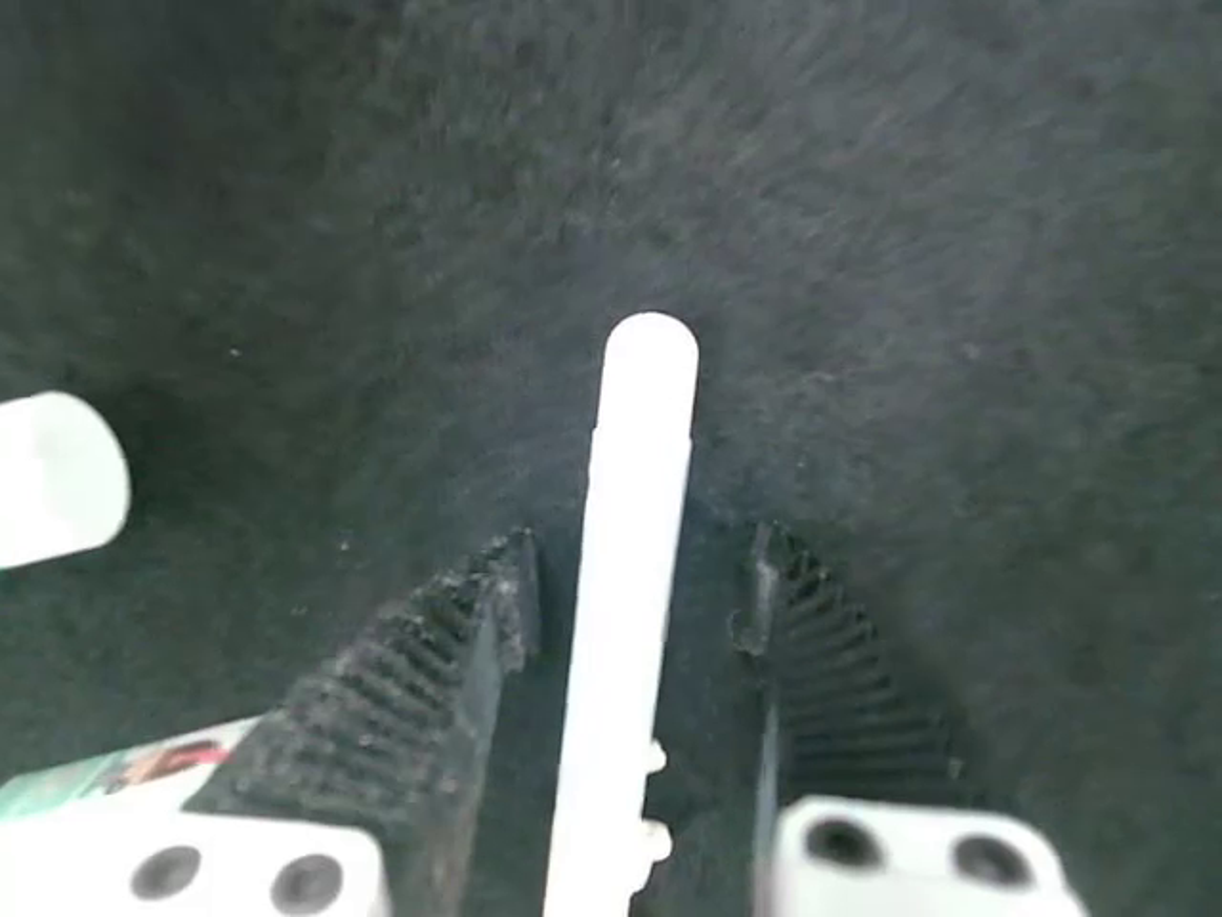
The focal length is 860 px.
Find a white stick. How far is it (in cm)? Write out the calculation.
Position in the image: (631, 554)
Edges: (575, 612), (668, 621)
Apparent size = √((668 − 575)² + (621 − 612)²) = 93 px
Actual size ≈ 1.3 cm
Depth = focal length × actual size / apparent size = 860 × 1.3 / 93 = 12.0 cm
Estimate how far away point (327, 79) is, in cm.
11.0
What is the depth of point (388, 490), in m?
0.12
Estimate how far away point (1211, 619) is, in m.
0.12
